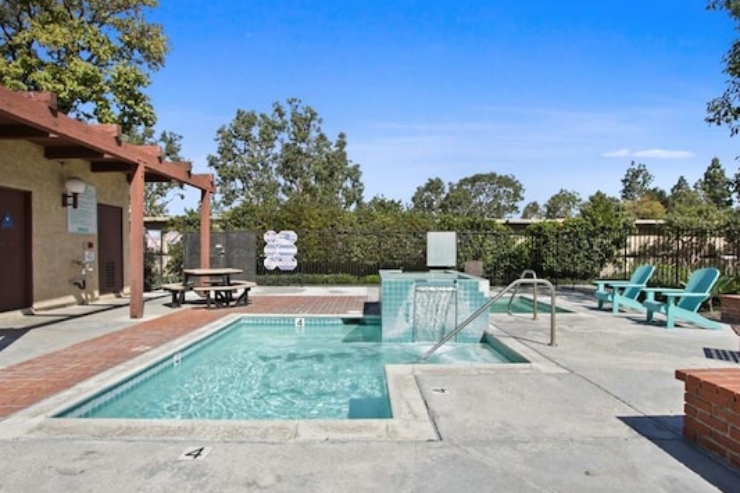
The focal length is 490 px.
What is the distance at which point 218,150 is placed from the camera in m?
33.6

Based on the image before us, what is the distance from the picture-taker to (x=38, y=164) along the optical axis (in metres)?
9.22

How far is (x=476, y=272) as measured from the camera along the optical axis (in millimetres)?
12214

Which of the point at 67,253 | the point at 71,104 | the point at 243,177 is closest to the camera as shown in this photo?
the point at 67,253

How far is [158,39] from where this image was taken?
15641 mm

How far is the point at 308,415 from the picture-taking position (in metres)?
4.80

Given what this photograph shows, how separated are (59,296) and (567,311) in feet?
33.4

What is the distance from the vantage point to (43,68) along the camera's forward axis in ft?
45.9

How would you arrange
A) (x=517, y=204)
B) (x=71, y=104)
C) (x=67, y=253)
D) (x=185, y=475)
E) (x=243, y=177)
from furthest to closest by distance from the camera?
1. (x=517, y=204)
2. (x=243, y=177)
3. (x=71, y=104)
4. (x=67, y=253)
5. (x=185, y=475)

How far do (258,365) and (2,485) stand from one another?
4199 millimetres

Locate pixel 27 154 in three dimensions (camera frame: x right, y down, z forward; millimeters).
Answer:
(-6130, -1634, 8900)

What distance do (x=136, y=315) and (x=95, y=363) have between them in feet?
11.3

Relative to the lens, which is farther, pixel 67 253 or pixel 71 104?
pixel 71 104

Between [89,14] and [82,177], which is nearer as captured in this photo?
[82,177]

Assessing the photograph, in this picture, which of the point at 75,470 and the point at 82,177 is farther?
the point at 82,177

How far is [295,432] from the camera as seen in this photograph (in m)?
3.31

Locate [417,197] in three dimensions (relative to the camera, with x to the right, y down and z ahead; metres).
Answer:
(6.71, -6.85, 69.61)

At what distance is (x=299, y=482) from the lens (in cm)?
260

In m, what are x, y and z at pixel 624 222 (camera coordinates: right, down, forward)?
(8.47, -0.78, 16.28)

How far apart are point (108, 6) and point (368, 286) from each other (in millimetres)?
11580

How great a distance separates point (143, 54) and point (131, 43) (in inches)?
20.3

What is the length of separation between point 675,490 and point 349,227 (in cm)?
1524

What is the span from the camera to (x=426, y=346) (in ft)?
24.9
